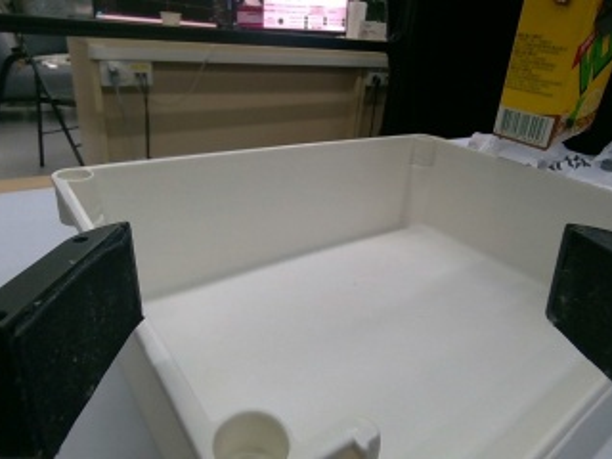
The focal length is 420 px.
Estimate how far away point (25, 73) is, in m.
2.46
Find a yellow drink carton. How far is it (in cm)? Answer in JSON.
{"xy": [572, 31], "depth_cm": 24.4}
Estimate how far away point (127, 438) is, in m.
0.18
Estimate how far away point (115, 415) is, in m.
0.19
